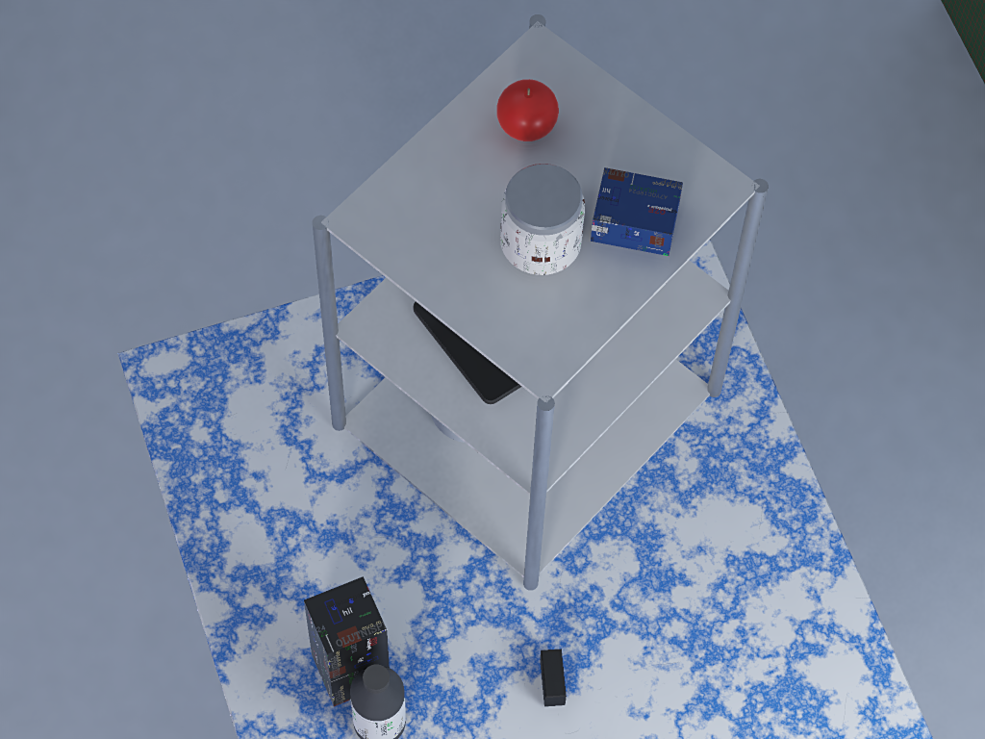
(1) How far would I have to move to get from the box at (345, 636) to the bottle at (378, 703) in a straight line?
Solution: 0.3 feet
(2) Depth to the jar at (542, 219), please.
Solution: 8.0 feet
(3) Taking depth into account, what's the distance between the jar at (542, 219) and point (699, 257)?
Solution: 2.3 feet
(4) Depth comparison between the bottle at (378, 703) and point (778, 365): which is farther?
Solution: Point (778, 365)
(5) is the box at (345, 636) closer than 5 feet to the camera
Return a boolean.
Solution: False
